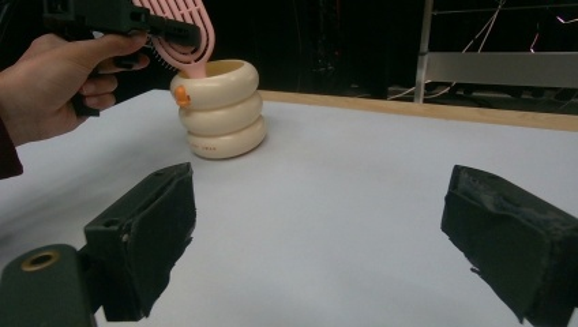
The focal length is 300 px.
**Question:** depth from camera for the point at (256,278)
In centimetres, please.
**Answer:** Close to 21.1 cm.

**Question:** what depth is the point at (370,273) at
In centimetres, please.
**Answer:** It's roughly 20.3 cm from the lens.

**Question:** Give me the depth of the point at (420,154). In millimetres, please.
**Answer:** Close to 319 mm.

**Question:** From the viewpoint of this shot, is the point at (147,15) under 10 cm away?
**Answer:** no

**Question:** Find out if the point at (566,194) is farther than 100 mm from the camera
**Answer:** yes

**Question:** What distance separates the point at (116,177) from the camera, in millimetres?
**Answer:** Around 354 mm.

